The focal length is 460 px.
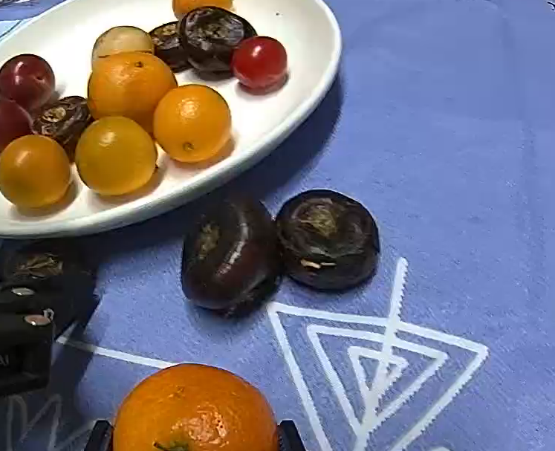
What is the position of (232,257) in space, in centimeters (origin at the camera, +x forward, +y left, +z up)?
(15.1, 1.5, -1.1)

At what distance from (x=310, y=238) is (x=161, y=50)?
159 mm

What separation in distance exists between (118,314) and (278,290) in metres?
0.066

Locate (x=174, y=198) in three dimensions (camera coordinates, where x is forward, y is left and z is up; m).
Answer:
(0.167, 0.038, 0.011)

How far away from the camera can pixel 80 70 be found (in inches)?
11.19

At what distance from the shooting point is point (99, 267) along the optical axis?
0.626ft

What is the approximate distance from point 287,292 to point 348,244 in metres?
0.031

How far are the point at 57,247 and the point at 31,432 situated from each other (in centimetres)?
7.8

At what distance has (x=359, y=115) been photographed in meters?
0.231

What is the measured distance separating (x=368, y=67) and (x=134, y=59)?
13.2 centimetres

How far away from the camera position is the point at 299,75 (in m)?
0.237

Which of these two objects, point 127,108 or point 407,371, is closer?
point 407,371

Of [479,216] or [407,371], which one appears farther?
[479,216]

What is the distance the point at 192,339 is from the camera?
0.544ft

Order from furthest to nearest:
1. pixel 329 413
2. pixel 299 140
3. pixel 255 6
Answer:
pixel 255 6 > pixel 299 140 > pixel 329 413

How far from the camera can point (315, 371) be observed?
15.2cm

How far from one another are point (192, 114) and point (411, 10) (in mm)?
204

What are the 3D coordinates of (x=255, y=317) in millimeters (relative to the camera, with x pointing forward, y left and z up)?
(169, 8, -34)

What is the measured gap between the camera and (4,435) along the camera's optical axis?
0.473 feet

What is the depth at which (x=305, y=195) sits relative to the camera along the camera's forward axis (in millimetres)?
179

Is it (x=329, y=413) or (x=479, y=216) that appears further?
(x=479, y=216)

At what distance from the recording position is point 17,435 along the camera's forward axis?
144 millimetres

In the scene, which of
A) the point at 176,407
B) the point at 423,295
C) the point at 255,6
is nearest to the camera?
the point at 176,407
